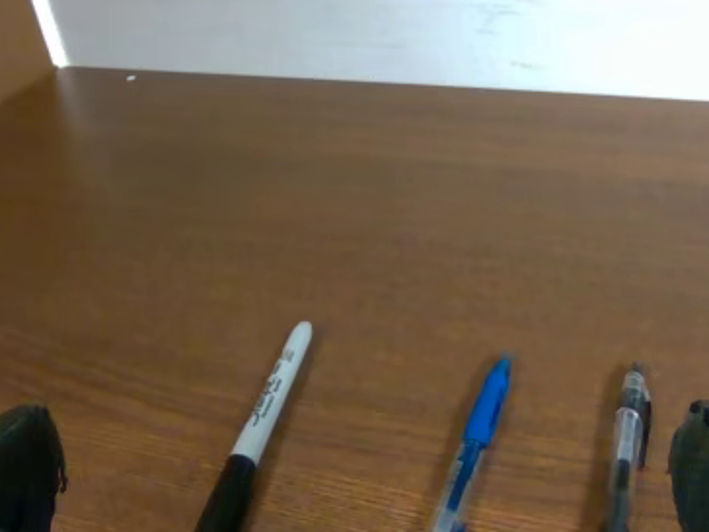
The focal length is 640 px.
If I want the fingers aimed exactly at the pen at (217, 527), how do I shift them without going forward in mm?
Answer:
61 left / 141 down
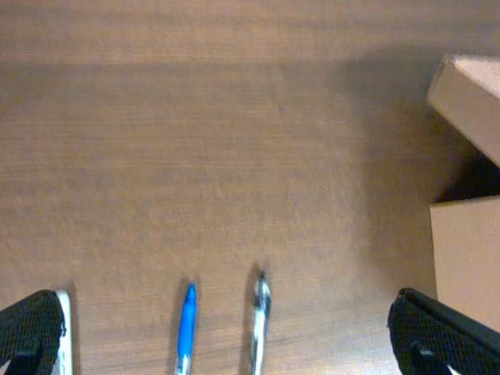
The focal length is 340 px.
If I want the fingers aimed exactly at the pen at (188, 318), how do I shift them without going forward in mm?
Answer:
36 left / 144 down
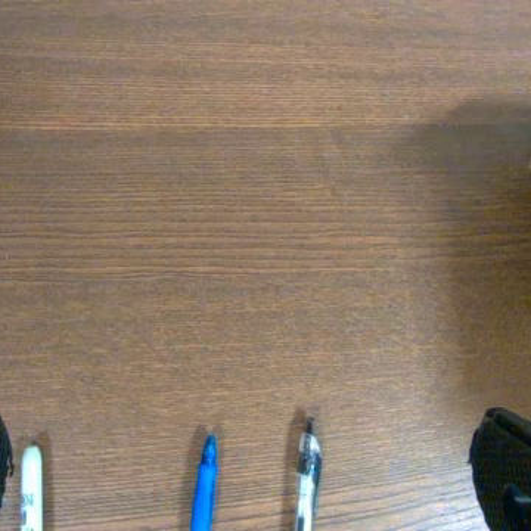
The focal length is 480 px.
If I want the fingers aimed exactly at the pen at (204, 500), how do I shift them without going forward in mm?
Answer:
26 left / 171 down
